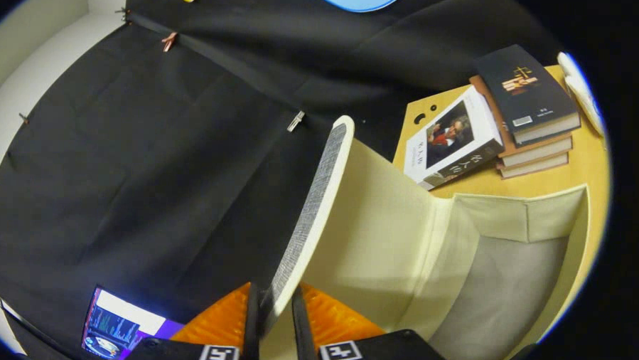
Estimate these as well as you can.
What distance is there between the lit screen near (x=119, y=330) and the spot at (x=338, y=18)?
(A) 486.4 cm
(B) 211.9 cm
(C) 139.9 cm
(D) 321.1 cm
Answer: (C) 139.9 cm
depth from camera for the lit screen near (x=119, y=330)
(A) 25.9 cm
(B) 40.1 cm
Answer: (B) 40.1 cm
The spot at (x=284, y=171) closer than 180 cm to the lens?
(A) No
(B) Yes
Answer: (B) Yes
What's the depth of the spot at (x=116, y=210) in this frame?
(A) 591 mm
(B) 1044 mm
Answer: (A) 591 mm
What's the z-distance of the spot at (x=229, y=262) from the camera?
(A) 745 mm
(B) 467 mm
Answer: (A) 745 mm
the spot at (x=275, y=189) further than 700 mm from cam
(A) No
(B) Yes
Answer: (B) Yes
